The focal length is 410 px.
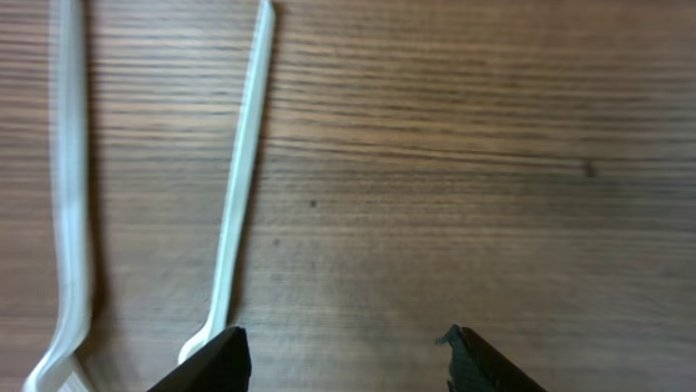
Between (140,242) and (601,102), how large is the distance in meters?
0.162

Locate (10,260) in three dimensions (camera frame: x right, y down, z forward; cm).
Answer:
(-13.0, 2.5, 15.6)

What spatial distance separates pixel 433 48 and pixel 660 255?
0.100 m

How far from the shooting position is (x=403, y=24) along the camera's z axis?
12.3cm

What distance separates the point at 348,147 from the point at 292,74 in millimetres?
29

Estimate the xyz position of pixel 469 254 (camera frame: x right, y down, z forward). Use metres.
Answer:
(0.041, 0.020, 0.136)

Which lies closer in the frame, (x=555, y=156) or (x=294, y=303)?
(x=555, y=156)

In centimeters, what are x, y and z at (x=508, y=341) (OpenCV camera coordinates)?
(5.7, 5.2, 14.2)

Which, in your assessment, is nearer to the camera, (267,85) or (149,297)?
(267,85)

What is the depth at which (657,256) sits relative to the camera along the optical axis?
13.0cm

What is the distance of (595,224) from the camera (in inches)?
5.11

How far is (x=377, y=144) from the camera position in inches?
5.18

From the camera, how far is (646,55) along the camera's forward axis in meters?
0.118

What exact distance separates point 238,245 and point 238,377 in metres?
0.063

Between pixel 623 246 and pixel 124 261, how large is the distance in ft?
0.574

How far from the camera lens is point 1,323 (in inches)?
6.40

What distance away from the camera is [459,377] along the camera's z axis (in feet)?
0.288

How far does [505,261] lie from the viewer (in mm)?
136

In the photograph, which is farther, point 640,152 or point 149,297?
point 149,297

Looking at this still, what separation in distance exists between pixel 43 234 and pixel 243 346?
0.363ft

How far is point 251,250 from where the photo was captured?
14.4 cm
